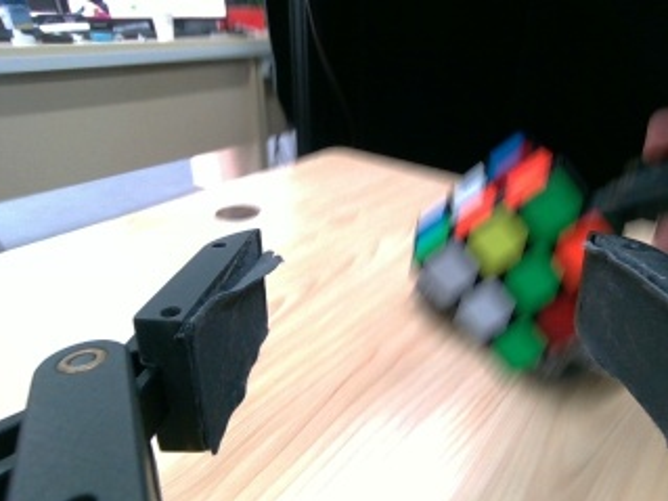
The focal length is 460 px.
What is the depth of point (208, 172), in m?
1.98
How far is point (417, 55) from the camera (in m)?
1.27
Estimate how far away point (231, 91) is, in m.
1.72
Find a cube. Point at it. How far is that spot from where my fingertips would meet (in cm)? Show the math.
Where the fingertips would meet: pixel (416, 259), depth ≈ 11.2 cm
Cube: pixel (503, 252), depth ≈ 27.5 cm
Forward = object depth − fingertip depth = 27.5 − 11.2 = 16.3 cm
Right of the fingertips ≈ 6.7 cm
Down from the fingertips ≈ -0.1 cm
Total distance = √(forward² + right² + down²) = √(16.3² + 6.7² + (-0.1)²) = 17.6 cm
